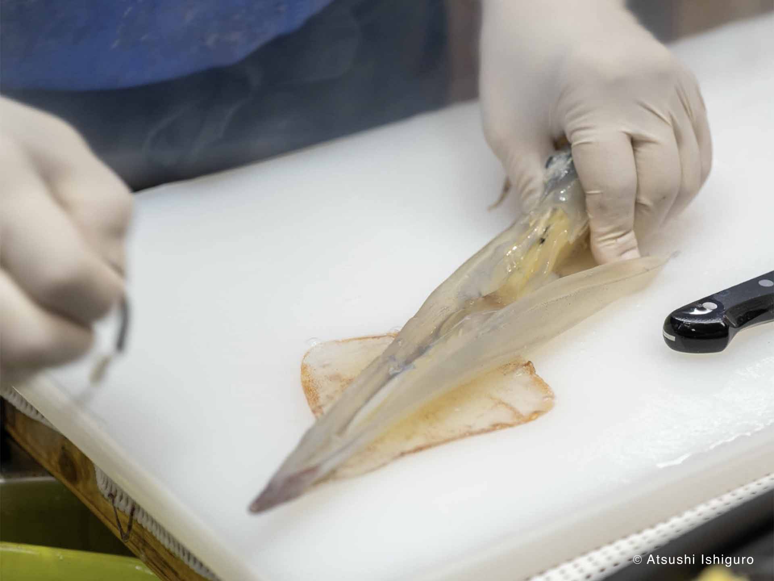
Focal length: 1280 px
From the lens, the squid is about 47cm away.
